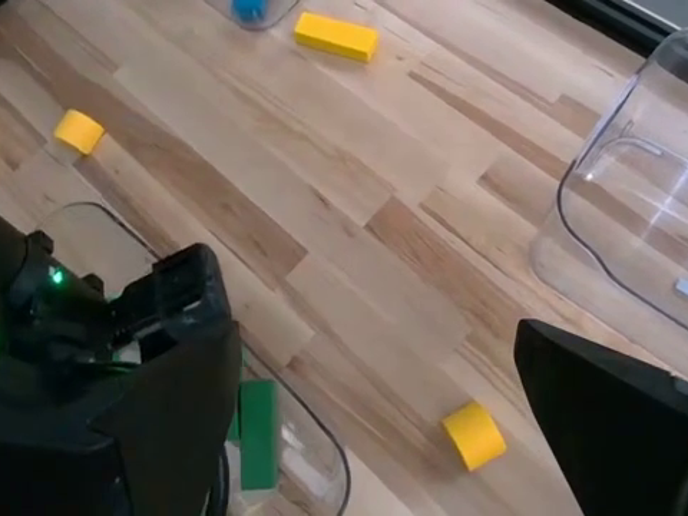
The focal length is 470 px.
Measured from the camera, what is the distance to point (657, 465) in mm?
66

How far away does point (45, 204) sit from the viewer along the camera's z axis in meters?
0.427

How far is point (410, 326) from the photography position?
0.359 metres

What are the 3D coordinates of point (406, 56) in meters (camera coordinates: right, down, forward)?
(0.057, -0.185, 0.428)

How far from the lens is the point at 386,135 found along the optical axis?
16.05 inches

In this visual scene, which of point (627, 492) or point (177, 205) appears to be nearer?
point (627, 492)

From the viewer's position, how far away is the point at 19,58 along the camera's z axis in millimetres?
482

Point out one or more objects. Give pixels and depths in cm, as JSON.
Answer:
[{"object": "small yellow block", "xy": [476, 435], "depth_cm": 31.4}]

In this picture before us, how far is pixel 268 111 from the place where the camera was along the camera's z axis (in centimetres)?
42.8

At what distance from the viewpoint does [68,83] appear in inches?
18.27

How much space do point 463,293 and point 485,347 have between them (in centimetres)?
4.4

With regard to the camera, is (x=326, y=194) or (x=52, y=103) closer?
(x=326, y=194)

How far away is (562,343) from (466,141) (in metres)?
0.334

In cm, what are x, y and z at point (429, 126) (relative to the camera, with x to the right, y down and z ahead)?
(7.4, -11.4, 40.5)

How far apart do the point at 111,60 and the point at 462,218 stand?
14.98 inches

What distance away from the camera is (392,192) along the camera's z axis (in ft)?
1.285

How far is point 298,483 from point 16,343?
21.2 centimetres

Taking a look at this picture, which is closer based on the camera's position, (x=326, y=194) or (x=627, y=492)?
(x=627, y=492)
